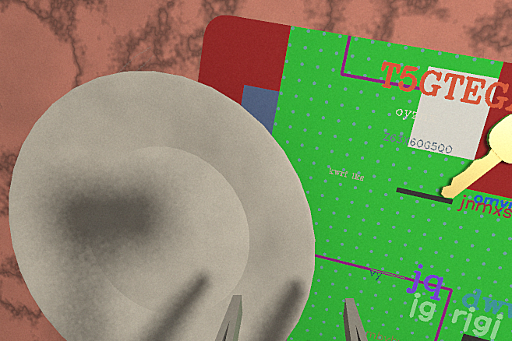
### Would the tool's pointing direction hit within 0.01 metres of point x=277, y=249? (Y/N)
N.

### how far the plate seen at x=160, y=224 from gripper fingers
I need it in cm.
Approximately 12 centimetres.

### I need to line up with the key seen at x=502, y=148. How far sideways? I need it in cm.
Right: 10 centimetres.

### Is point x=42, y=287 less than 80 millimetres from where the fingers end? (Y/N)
N.

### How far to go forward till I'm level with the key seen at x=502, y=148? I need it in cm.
Approximately 7 centimetres.

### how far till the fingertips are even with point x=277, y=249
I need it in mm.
Approximately 60 millimetres.

